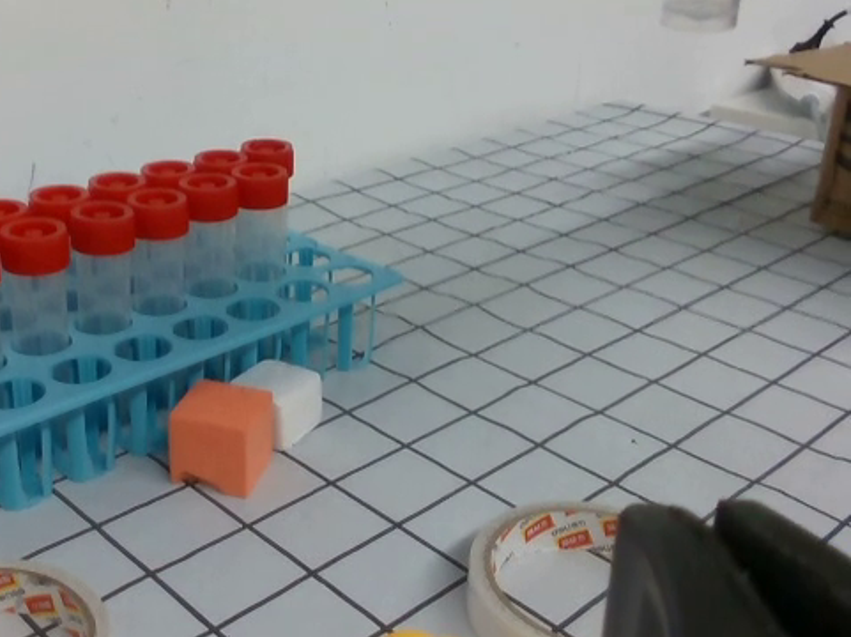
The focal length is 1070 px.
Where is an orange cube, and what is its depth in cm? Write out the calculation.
Location: (223, 422)
Endpoints: (170, 429), (272, 447)
Size in the image = sqrt((272 - 170)^2 + (447 - 429)^2) = 104 px
Physical size: about 4.9 cm
Distance = focal length * physical size / size in the image = 1070 * 4.9 / 104 = 50.4 cm
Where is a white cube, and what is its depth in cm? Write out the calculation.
Location: (298, 395)
Endpoints: (265, 361), (310, 431)
Size in the image = sqrt((310 - 265)^2 + (431 - 361)^2) = 83 px
Physical size: about 4.1 cm
Distance = focal length * physical size / size in the image = 1070 * 4.1 / 83 = 52.9 cm
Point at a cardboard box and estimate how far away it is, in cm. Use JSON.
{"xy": [809, 68], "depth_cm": 83.1}
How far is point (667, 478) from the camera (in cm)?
49.4
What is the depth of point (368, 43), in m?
0.878
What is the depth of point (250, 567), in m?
0.436
